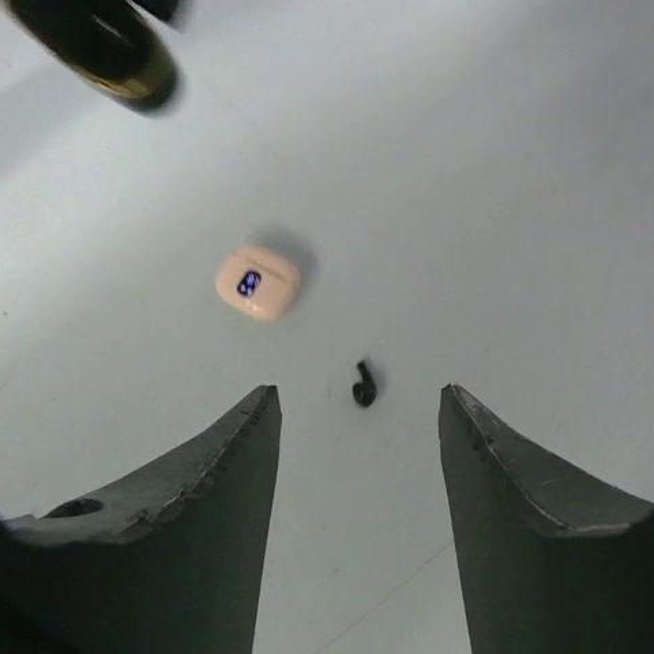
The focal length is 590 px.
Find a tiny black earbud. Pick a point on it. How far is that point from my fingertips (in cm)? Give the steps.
Where the fingertips would meet: at (359, 397), depth ≈ 14.9 cm
Tiny black earbud: at (363, 388), depth ≈ 37.8 cm
Forward = object depth - fingertip depth = 37.8 - 14.9 = 22.9 cm
Right of the fingertips ≈ 0.1 cm
Down from the fingertips ≈ 2.1 cm
Distance = √(forward² + right² + down²) = √(22.9² + 0.1² + 2.1²) = 23.0 cm
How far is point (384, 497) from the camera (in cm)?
36.4
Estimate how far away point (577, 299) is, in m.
0.396
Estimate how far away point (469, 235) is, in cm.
41.5
